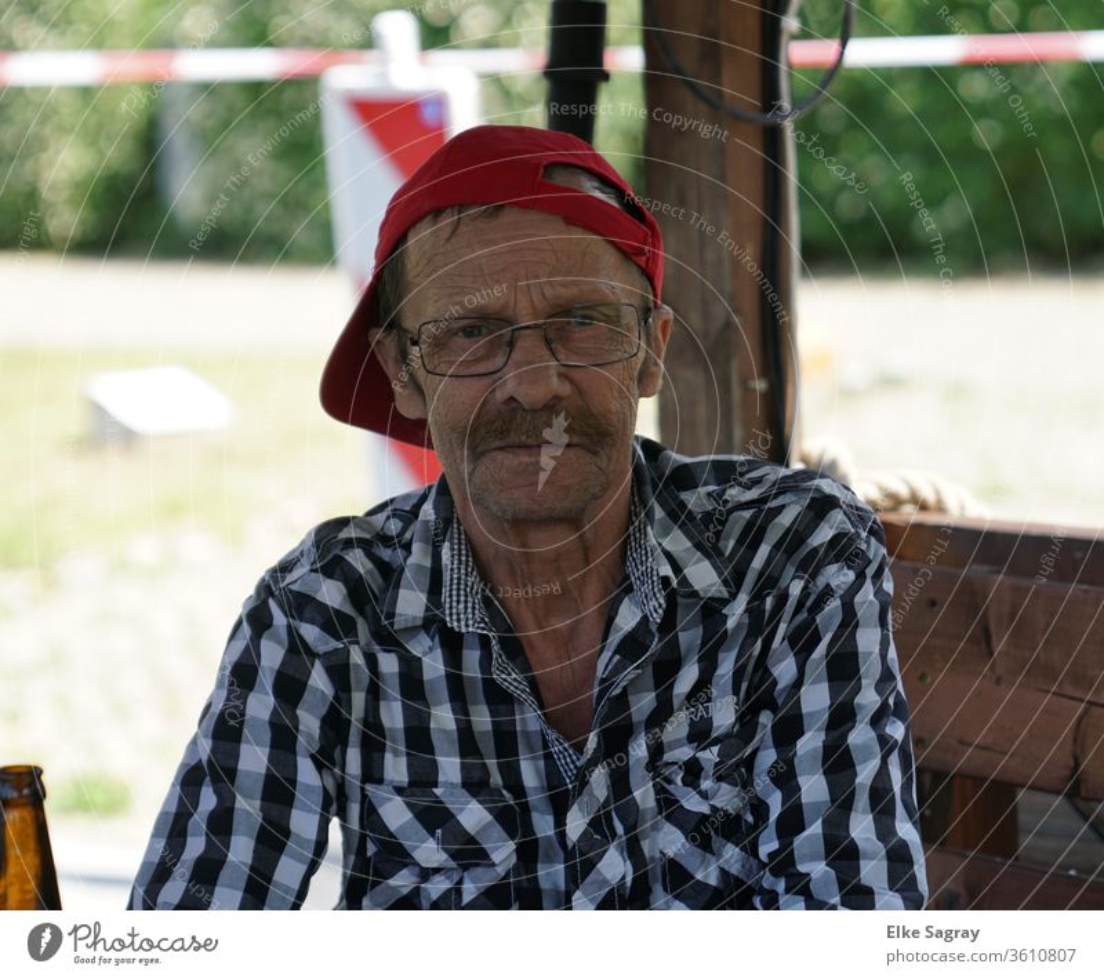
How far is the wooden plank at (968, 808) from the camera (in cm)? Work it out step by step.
Opposite edges: (920, 817), (1018, 817)
True size ≈ 13.4 cm
Size in the image = 1018 − 920 = 98 px
Focal length ≈ 1540 px
Distance from the camera = focal length × true size ÷ size in the image = 1540 × 13.4 ÷ 98 = 210.6 cm
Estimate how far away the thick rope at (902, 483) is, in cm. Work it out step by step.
Opposite edges: (799, 456), (983, 516)
True size ≈ 30.2 cm
Size in the image = √((983 − 799)² + (516 − 456)²) = 194 px
Distance from the camera = focal length × true size ÷ size in the image = 1540 × 30.2 ÷ 194 = 239.7 cm
